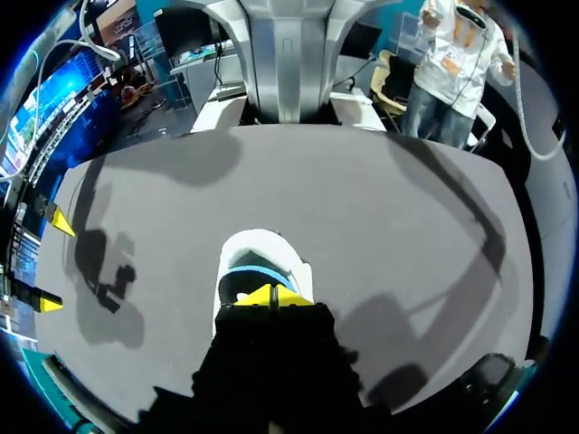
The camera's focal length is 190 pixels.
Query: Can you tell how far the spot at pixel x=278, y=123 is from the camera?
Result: It's about 66.9 cm away.
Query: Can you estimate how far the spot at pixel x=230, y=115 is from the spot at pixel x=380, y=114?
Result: Best guess: 139.3 cm.
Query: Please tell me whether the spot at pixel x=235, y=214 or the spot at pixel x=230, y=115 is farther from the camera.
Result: The spot at pixel x=230, y=115 is more distant.
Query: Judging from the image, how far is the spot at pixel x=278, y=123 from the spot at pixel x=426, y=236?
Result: Estimated: 62.8 cm.
